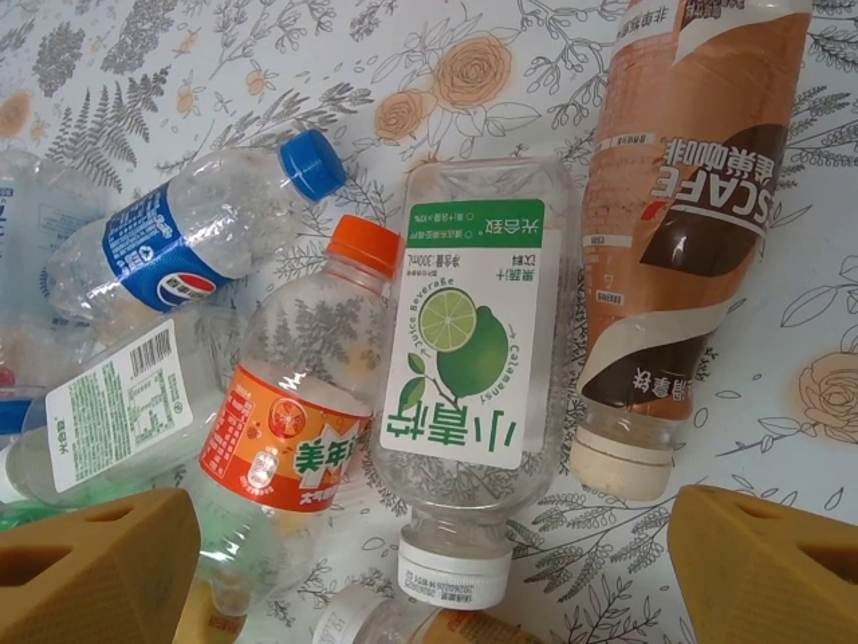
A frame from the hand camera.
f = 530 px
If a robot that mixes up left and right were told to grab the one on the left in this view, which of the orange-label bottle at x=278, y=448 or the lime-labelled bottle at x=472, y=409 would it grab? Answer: the lime-labelled bottle
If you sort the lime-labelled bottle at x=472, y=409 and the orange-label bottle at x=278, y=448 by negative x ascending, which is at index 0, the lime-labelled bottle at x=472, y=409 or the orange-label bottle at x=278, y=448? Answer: the lime-labelled bottle
